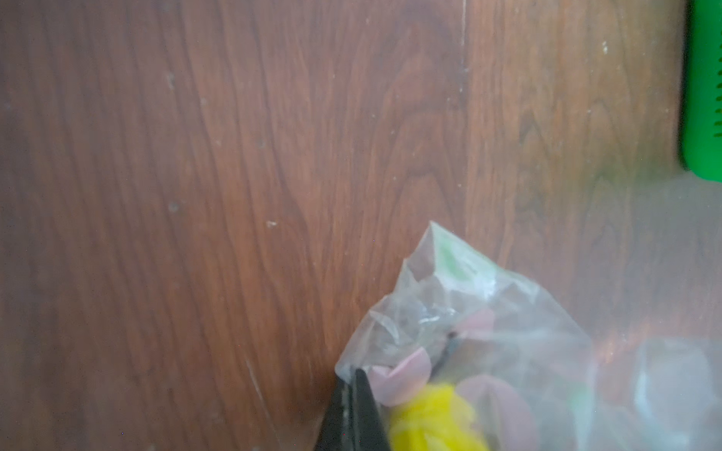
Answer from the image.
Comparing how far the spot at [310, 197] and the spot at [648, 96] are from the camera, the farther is the spot at [648, 96].
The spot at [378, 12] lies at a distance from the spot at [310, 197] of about 0.061 meters.
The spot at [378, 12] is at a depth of 0.086 meters.
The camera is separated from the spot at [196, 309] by 0.072 meters.
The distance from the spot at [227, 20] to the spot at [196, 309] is 0.075 meters.
